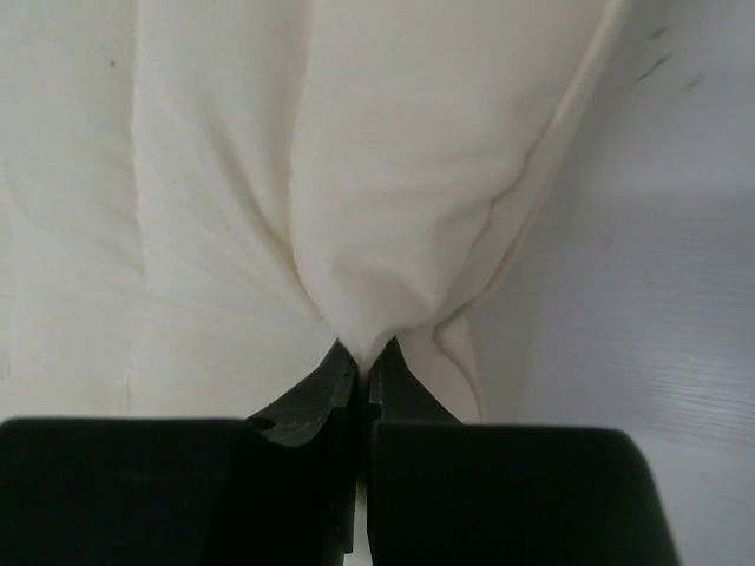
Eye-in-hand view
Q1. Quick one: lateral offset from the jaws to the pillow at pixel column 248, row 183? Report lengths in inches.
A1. Maybe 2 inches to the left.

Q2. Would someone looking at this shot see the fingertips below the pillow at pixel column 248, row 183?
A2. Yes.

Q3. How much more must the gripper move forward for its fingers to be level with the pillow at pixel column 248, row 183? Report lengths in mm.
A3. Around 76 millimetres to go.

